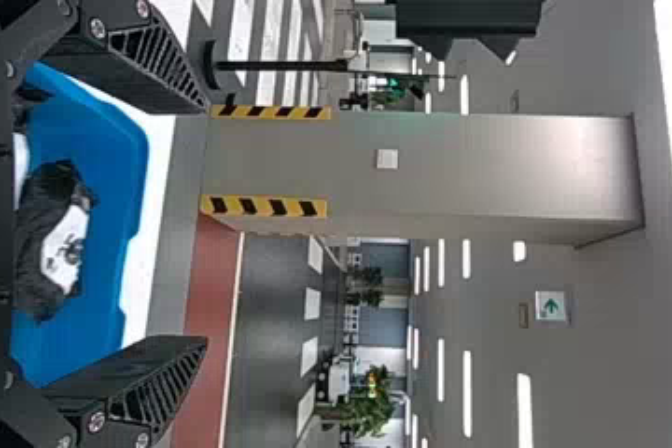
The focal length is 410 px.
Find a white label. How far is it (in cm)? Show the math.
Position in the image: (62, 245)
Edges: (56, 282), (70, 207)
Size in the image = sqrt((70 - 56)**2 + (282 - 207)**2) = 76 px
True size ~ 6.3 cm
Distance from the camera = focal length * true size / size in the image = 410 * 6.3 / 76 = 34.0 cm
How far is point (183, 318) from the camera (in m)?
2.427
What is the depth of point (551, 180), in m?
2.460
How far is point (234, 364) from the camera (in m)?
3.389
